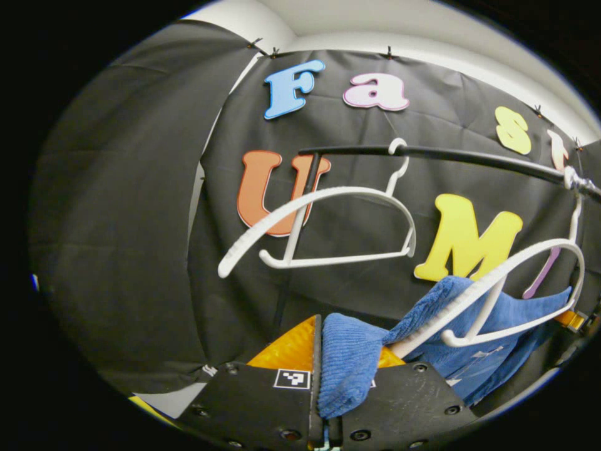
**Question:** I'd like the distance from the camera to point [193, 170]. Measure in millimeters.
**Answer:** About 612 millimeters

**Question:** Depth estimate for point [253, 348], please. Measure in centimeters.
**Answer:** About 72.0 centimeters

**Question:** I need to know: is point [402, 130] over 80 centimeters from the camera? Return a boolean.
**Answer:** False

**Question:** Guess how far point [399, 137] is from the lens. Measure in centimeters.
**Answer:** About 47.9 centimeters

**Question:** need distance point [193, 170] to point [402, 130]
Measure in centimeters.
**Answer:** About 69.4 centimeters

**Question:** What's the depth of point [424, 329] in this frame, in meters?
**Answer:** About 0.084 meters

